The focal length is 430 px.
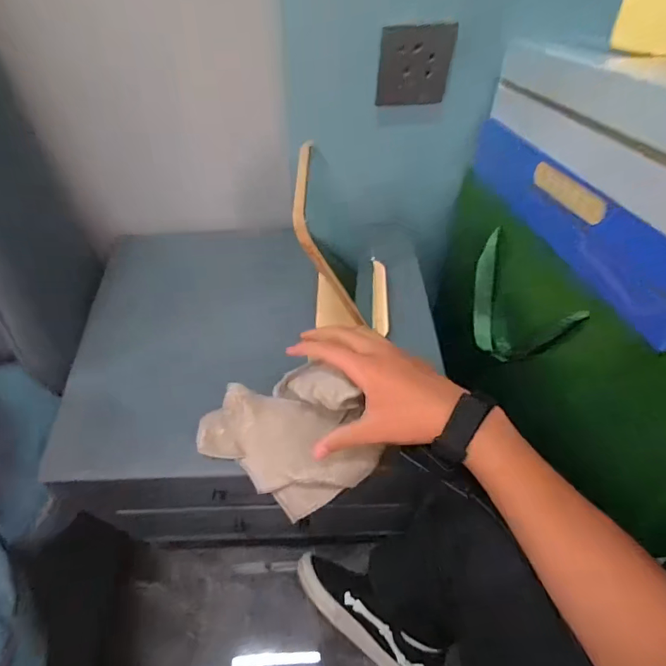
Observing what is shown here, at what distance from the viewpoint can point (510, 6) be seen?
0.642 metres

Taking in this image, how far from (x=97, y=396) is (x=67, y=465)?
0.093m

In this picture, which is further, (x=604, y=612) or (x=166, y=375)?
(x=166, y=375)

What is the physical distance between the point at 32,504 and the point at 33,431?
0.084m

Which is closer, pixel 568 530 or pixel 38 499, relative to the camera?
pixel 568 530

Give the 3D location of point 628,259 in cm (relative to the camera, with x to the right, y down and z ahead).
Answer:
(23.6, -5.8, 36.3)

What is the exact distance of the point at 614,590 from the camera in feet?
0.987

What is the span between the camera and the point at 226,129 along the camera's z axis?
632 mm

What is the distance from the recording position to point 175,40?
567 mm

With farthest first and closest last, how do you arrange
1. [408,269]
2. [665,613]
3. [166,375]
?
[408,269] > [166,375] > [665,613]

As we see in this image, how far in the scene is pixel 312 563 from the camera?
721 mm

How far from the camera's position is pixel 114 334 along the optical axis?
1.804 feet

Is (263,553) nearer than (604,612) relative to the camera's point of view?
No

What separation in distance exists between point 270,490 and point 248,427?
0.069 metres

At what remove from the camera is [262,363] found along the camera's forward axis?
64.8cm

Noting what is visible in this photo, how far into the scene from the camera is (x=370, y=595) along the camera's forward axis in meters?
0.680

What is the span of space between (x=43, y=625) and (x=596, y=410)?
0.675 metres

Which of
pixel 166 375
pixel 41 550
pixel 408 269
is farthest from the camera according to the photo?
pixel 408 269

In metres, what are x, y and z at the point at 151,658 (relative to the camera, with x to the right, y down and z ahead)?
(-0.302, 0.540, 0.665)

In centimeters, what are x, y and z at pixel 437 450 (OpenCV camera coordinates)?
(8.6, 9.9, 36.0)

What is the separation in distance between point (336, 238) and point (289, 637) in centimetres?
68.8

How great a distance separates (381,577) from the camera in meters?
0.681

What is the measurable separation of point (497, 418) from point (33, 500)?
19.89 inches
